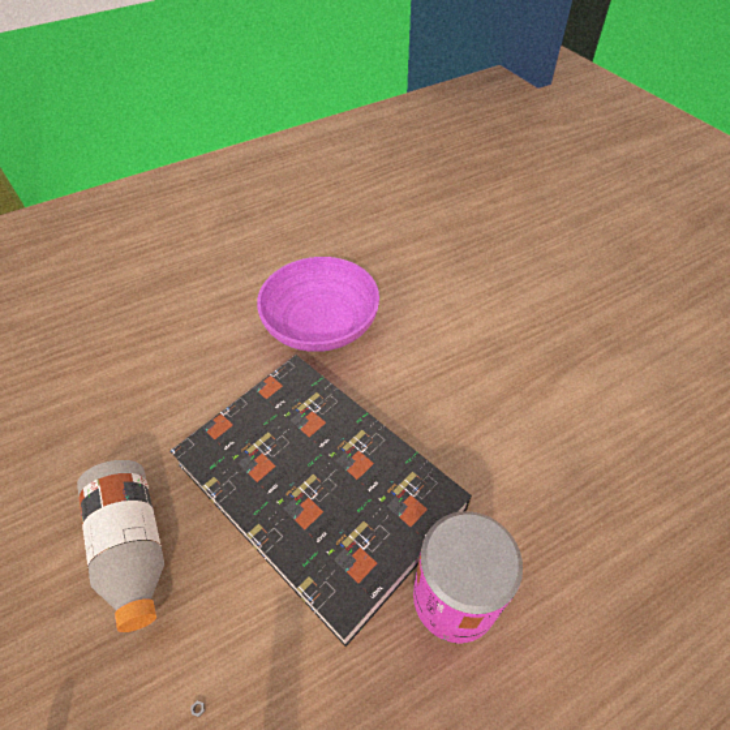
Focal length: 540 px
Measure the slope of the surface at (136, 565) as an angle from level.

42°

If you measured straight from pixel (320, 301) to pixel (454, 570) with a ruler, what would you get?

16.0 in

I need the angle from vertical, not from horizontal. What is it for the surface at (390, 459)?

90°

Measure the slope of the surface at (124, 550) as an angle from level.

16°

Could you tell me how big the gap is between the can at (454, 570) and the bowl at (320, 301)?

9.8 in

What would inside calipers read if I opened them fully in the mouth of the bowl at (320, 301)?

5.5 in

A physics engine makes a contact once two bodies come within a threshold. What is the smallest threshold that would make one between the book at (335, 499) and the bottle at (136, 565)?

1.1 in

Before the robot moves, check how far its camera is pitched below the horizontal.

53°

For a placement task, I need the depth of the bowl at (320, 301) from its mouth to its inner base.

1.5 in

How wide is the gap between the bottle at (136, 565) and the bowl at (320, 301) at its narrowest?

7.8 in

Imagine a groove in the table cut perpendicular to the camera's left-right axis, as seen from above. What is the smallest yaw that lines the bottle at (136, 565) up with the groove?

23°

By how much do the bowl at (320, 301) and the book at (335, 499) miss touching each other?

0.4 in

